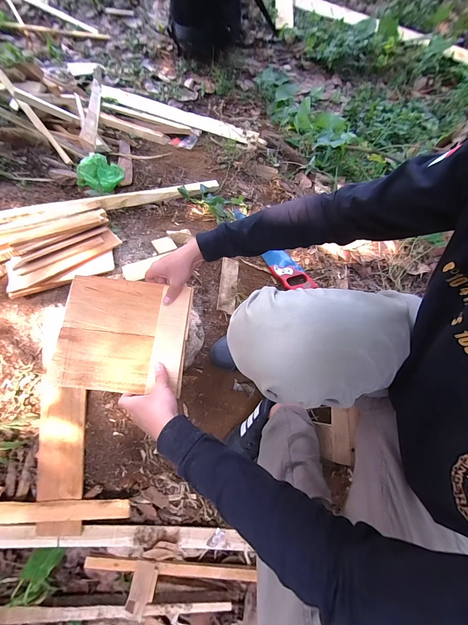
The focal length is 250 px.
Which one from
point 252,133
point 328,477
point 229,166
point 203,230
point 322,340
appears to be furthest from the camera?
point 252,133

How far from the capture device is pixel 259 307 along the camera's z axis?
0.795 feet

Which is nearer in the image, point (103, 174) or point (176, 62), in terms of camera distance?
point (103, 174)

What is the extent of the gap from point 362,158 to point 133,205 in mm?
1072

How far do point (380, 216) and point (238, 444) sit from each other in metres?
0.51

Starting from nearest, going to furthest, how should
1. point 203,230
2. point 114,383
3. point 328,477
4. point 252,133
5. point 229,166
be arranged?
point 114,383 → point 328,477 → point 203,230 → point 229,166 → point 252,133

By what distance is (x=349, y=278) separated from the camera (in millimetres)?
836

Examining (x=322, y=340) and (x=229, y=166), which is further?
(x=229, y=166)

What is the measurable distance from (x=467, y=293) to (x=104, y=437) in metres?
0.73

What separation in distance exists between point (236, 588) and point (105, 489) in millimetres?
415

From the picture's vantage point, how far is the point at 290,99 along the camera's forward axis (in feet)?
4.35

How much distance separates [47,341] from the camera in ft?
2.03

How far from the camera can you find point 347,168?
1059mm

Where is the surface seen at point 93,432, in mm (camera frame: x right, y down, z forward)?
(-338, 277, 631)

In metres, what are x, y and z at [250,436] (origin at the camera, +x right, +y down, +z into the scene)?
(0.034, 0.255, 0.574)

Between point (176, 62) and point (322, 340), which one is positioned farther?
point (176, 62)

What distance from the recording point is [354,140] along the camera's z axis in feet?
3.57

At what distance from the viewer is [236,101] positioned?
1.39 meters

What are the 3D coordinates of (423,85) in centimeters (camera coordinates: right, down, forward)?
(123.1, -148.5, 151.1)

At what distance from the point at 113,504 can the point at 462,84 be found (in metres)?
2.48

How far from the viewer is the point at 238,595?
2.355 feet

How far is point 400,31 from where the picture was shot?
1.50 metres

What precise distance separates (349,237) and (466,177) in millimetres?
175
